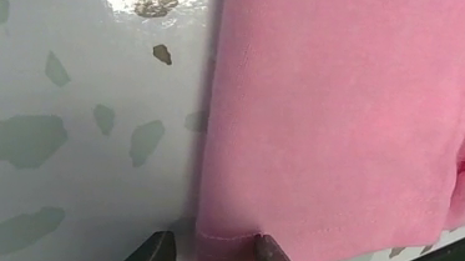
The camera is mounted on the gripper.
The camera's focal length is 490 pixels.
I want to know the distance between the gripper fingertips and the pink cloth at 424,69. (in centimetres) Something like 8.9 centimetres.
